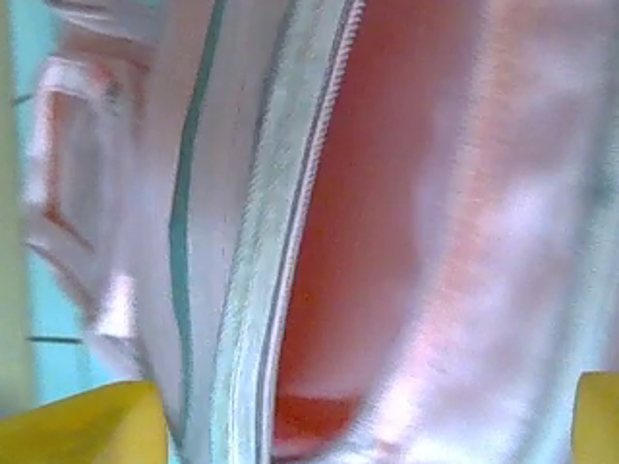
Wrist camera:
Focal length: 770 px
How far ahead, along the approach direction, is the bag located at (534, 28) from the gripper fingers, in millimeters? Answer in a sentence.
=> For the fingertips to be even with the bag located at (534, 28), the arm must advance 96mm.
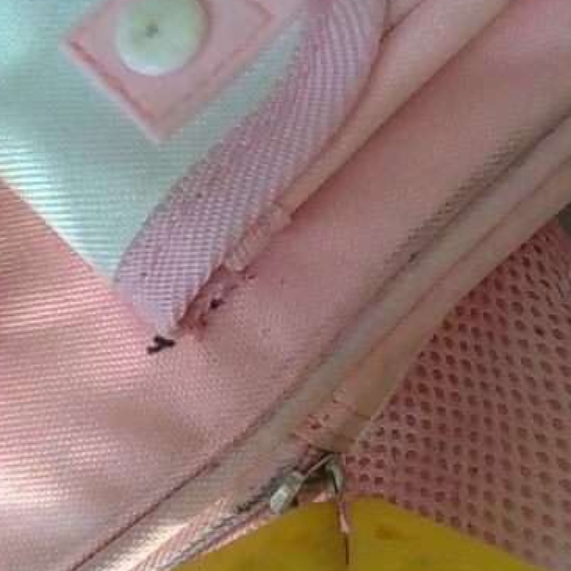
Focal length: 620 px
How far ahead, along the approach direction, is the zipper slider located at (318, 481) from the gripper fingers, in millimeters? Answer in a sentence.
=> For the fingertips to be even with the zipper slider located at (318, 481), the arm must advance 18mm.
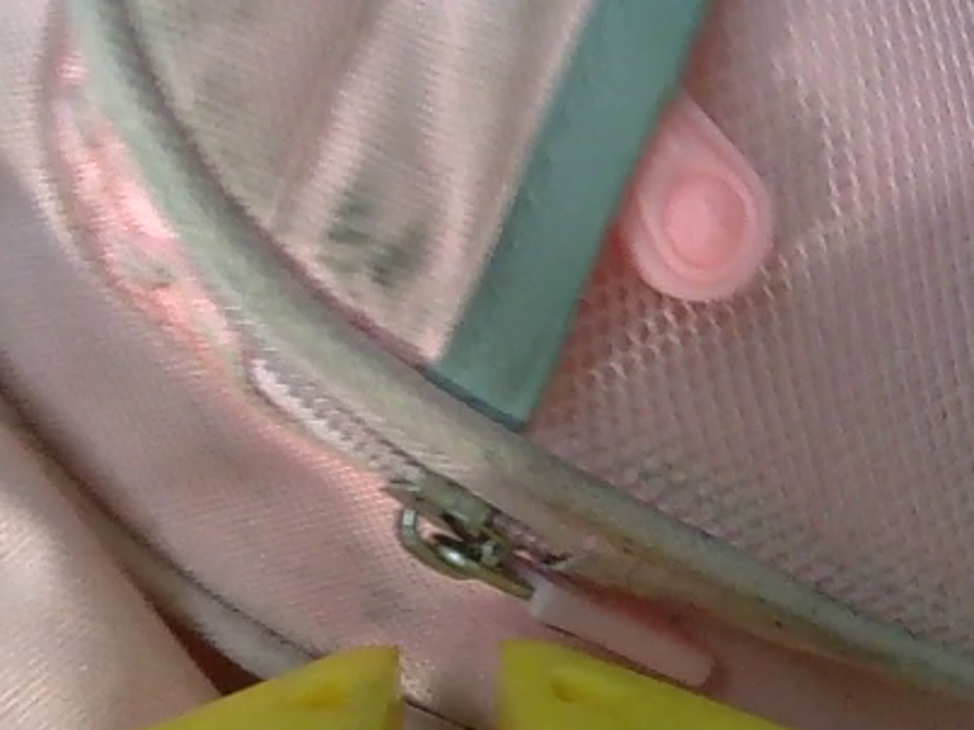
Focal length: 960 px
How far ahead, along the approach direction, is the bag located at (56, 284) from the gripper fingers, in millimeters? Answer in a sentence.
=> For the fingertips to be even with the bag located at (56, 284), the arm must advance 29mm.
